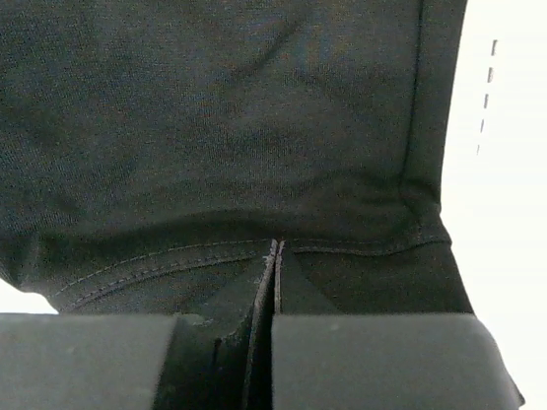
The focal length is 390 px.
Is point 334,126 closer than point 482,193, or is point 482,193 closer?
point 334,126

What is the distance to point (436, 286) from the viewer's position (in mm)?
149

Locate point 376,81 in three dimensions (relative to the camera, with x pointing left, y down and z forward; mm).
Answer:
(-39, -47, 143)

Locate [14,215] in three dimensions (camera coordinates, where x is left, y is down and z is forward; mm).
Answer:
(91, 4, 139)

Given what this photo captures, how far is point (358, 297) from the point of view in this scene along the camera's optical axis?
0.147 m

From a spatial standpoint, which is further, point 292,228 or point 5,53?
point 292,228

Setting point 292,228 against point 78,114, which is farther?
point 292,228

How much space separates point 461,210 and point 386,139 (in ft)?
0.284

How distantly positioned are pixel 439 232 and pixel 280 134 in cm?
7.5

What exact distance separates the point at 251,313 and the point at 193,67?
8.9 centimetres

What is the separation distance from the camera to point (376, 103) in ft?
0.489

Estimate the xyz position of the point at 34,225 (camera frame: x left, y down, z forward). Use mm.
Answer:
(86, 7, 144)

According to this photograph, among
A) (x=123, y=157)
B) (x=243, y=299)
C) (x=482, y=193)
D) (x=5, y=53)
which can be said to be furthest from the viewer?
(x=482, y=193)

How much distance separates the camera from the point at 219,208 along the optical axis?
0.152m

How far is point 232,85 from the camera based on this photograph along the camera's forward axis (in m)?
0.137

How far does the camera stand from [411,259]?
15.3 centimetres

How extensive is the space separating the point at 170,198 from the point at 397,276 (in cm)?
9.4

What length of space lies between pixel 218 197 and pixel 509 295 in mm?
196

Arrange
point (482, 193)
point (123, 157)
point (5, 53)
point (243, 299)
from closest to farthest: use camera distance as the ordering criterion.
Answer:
1. point (243, 299)
2. point (5, 53)
3. point (123, 157)
4. point (482, 193)

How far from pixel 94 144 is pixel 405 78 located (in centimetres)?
11.8

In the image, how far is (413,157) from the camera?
15.9 cm

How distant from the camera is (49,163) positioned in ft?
0.447

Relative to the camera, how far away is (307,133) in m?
0.148
